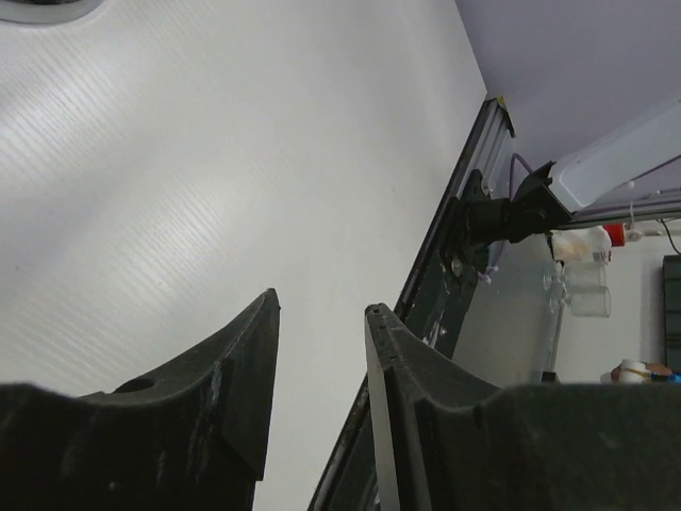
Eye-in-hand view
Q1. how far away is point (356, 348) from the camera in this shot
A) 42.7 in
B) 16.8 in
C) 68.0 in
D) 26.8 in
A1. B

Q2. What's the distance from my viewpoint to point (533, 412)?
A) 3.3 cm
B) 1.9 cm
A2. A

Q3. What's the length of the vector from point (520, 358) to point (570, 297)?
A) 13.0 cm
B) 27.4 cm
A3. B

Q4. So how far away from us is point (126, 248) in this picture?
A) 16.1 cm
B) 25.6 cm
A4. B

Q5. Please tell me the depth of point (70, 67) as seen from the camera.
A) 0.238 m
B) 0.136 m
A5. A

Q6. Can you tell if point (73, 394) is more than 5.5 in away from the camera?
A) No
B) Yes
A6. B

